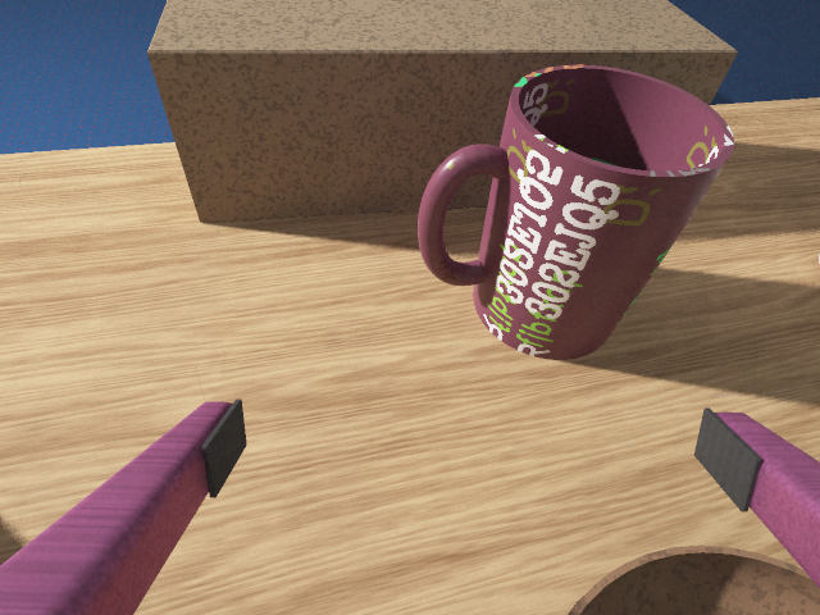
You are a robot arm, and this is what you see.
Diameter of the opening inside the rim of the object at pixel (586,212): 66 millimetres
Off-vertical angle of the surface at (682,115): 0 deg
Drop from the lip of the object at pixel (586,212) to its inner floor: 89 millimetres
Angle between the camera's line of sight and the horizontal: 49 deg
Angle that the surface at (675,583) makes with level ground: 52 deg
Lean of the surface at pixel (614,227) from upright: 1 deg
